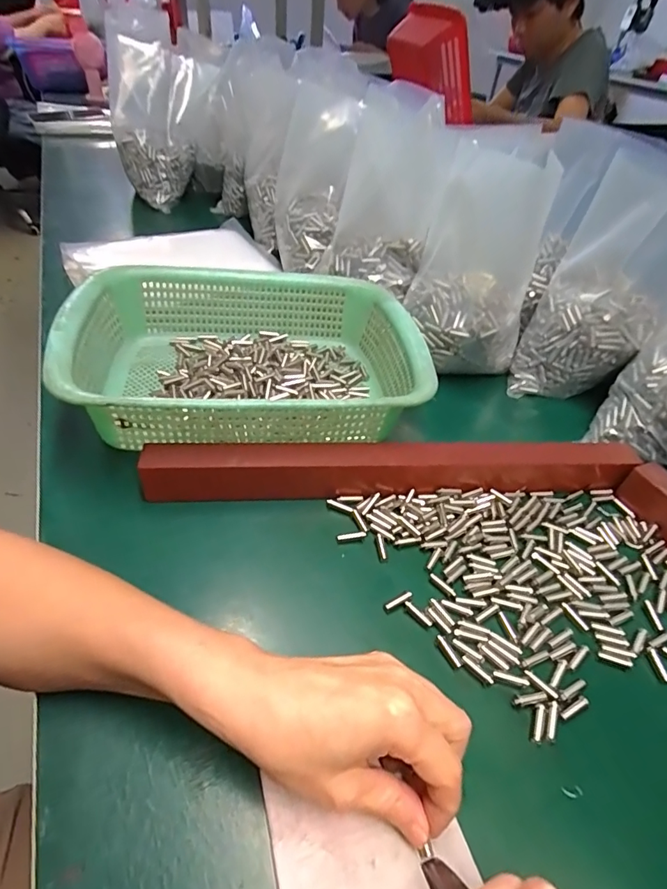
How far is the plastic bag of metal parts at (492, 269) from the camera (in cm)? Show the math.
Edge pixels: (504, 152), (445, 373)
Actual size ≈ 22.9 cm
Apparent size = sqrt((504 - 445)^2 + (373 - 152)^2) = 229 px
Focal length ≈ 470 px
Depth = focal length * actual size / apparent size = 470 * 22.9 / 229 = 47.0 cm
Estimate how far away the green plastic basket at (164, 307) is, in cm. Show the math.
Edge pixels: (41, 363), (434, 363)
Actual size ≈ 36.1 cm
Apparent size = 434 - 41 = 393 px
Depth = focal length * actual size / apparent size = 470 * 36.1 / 393 = 43.2 cm
